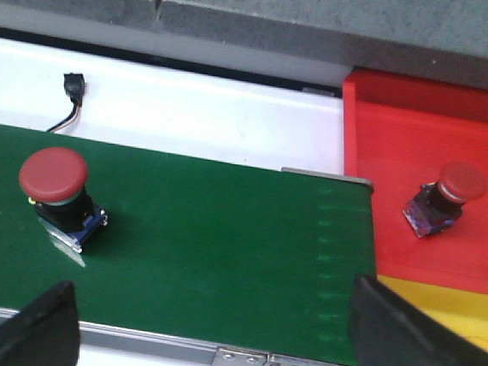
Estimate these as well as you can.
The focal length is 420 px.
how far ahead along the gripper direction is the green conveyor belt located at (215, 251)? 180 millimeters
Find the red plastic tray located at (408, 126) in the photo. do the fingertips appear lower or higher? lower
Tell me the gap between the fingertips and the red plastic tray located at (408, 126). 448 millimeters
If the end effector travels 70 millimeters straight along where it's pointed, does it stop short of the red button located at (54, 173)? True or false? true
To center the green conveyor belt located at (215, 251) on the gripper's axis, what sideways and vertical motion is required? left by 1 millimeter, then down by 78 millimeters
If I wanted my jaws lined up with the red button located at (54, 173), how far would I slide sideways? left by 96 millimeters
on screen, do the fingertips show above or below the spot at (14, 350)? above
